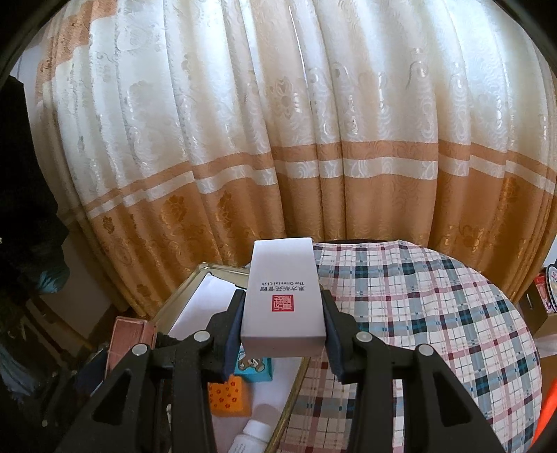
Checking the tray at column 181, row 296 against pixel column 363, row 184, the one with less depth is the tray at column 181, row 296.
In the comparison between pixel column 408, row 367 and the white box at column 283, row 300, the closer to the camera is pixel column 408, row 367.
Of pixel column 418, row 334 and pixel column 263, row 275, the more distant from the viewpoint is pixel column 418, row 334.
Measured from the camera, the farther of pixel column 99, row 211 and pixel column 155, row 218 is pixel column 99, row 211.
